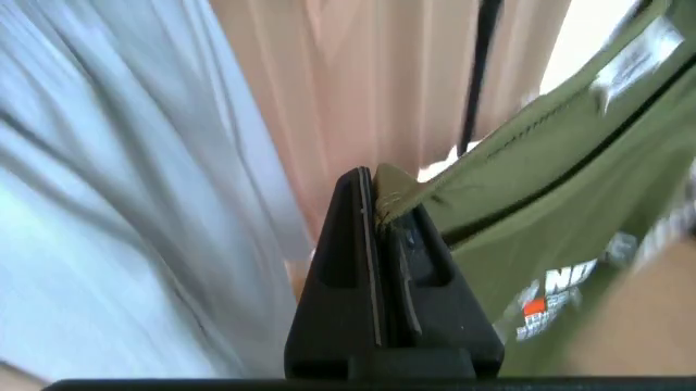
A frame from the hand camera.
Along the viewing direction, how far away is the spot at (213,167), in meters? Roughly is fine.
The distance between the lens and the spot at (213,167) is 0.41 m.

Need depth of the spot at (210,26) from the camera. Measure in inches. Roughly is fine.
The range from the camera to the spot at (210,26) is 15 in.

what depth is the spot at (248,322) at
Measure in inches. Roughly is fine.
The spot at (248,322) is at a depth of 19 in.

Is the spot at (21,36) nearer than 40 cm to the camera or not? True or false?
true

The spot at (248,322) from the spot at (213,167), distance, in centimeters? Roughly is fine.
The actual distance between the spot at (248,322) and the spot at (213,167) is close to 22 cm.

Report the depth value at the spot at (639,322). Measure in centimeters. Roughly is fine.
The spot at (639,322) lies at roughly 90 cm from the camera.

